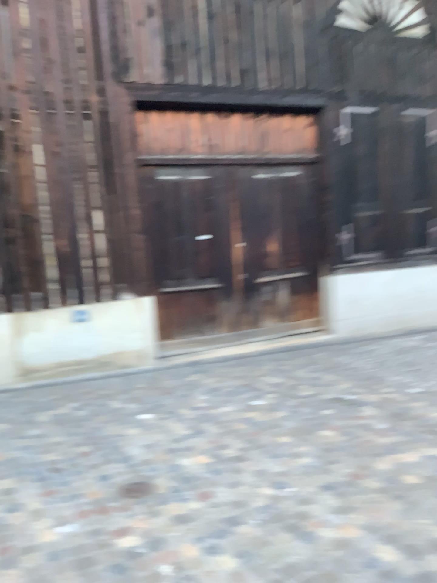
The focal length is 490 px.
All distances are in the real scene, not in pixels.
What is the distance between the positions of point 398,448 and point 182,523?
4.86 feet

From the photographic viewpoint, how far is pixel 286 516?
2.42m

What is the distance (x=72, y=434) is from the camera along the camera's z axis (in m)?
3.55

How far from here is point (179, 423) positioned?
3.69 m

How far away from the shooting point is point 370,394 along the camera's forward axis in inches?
163

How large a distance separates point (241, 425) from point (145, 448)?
0.73 m

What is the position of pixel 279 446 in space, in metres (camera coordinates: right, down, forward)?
(0.41, 1.06, 3.21)

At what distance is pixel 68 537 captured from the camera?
2.35m

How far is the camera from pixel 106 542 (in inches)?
90.7

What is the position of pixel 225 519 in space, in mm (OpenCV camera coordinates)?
(39, 1164, 2438)

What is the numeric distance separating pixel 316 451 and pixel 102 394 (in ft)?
7.13

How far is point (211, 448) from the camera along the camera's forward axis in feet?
10.6

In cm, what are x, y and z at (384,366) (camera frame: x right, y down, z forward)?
(168, 82, 494)

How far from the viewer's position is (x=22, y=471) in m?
3.02

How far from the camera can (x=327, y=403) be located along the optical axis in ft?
13.0
